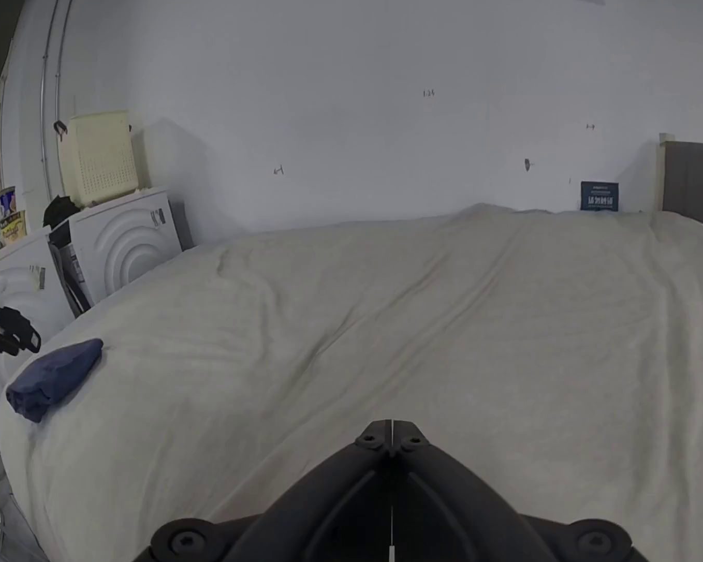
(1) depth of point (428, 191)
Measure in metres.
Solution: 1.039m
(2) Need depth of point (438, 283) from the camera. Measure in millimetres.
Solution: 463mm
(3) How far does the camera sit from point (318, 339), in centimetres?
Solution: 37.4cm
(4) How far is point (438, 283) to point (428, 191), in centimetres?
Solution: 68.4cm
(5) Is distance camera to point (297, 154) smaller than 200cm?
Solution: yes
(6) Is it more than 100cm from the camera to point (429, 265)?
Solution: no
